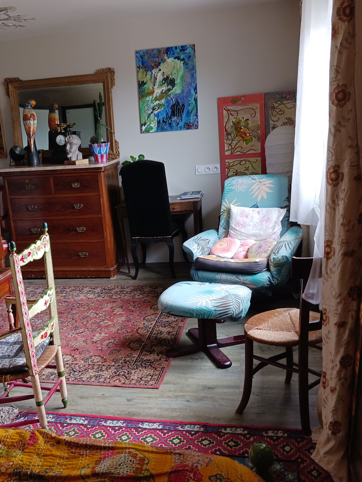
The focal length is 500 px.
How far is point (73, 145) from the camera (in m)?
4.431
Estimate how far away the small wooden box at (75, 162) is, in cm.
455.8
